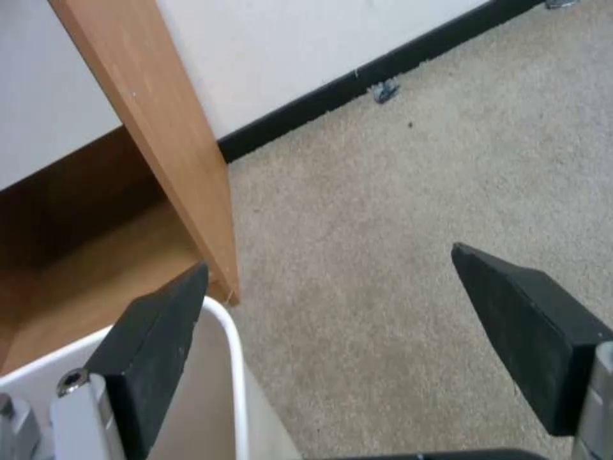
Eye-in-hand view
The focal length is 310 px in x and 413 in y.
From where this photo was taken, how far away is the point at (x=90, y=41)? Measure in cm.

roughly 31.1 centimetres

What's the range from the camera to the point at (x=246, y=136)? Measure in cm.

roughly 76.4 centimetres

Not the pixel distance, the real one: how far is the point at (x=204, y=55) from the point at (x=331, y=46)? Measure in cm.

roughly 28.6 centimetres

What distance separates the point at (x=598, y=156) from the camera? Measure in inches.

roughly 20.1 inches

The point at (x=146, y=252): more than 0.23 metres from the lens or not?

yes

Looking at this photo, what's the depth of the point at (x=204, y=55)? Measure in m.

roughly 0.651 metres

